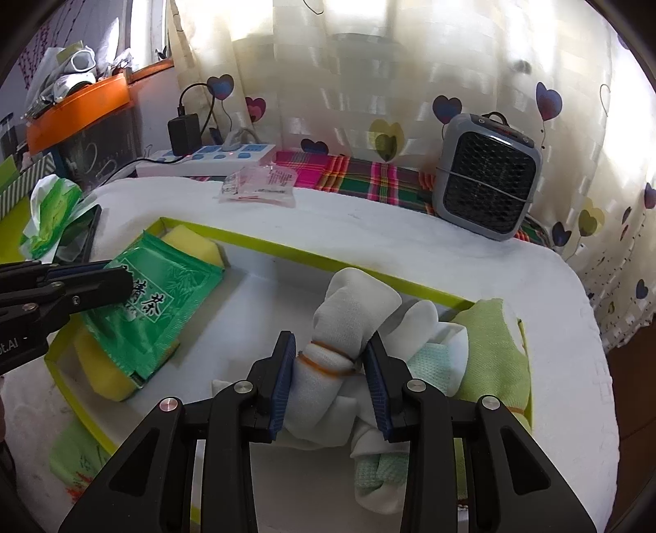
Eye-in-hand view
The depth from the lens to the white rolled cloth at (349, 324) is 10.8 cm.
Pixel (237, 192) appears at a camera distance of 24.4 cm.
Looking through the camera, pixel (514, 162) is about 18.6 cm away.
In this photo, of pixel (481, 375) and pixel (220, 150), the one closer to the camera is pixel (481, 375).
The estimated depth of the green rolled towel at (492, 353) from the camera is 9.5 cm.
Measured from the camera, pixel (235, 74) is 28.1 cm away.
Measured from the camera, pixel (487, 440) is 4.8 cm away.
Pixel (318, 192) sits 27.9 cm from the camera.
